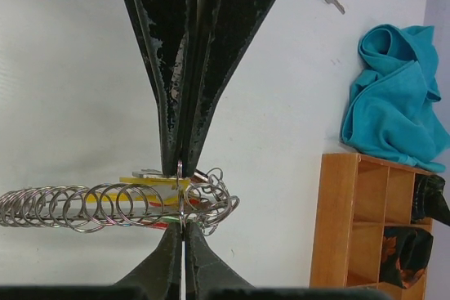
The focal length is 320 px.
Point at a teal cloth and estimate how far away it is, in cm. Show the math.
Position in the image: (390, 123)
Edge pixels: (353, 83), (438, 100)
Apparent size = sqrt((438 - 353)^2 + (100 - 83)^2) = 87 px
Physical size: about 12.6 cm
Distance from the camera = focal length * physical size / apparent size = 320 * 12.6 / 87 = 46.3 cm
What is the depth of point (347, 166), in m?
0.399
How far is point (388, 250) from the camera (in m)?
0.438
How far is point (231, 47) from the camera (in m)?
0.089
